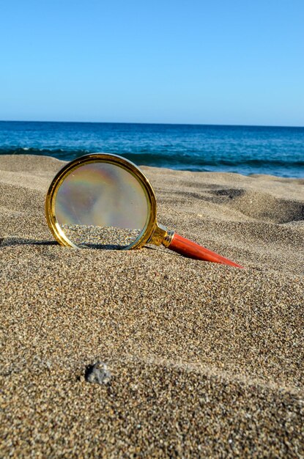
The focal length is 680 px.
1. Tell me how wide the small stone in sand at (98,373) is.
approx. 0.6 in
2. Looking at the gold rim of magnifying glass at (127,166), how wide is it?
approx. 3.9 in
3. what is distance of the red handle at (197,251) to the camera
approx. 21.8 in
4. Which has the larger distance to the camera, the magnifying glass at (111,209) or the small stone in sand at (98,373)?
the magnifying glass
